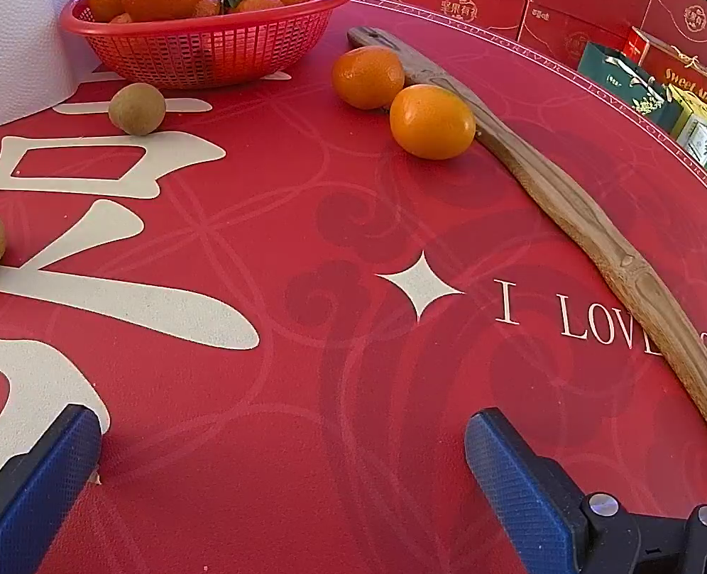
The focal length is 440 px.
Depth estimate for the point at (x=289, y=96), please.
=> 210 millimeters
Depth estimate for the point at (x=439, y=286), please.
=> 148 millimeters
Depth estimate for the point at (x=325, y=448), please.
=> 111 millimeters
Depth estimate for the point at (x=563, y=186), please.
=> 182 millimeters
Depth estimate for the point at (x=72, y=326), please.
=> 119 millimeters
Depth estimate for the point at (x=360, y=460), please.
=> 110 millimeters
